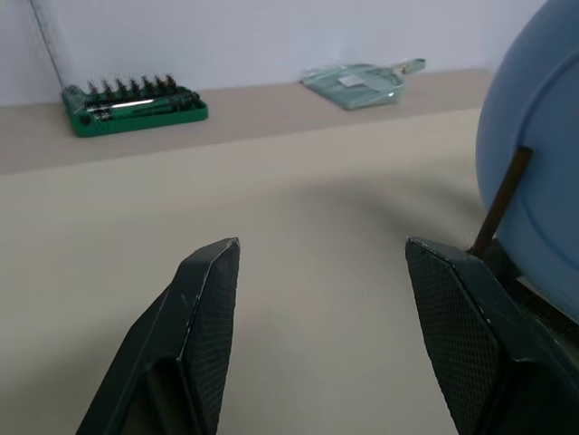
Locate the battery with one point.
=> No battery in this image
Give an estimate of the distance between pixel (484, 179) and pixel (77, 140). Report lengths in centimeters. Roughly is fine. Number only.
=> 38
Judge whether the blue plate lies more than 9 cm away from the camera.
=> Yep
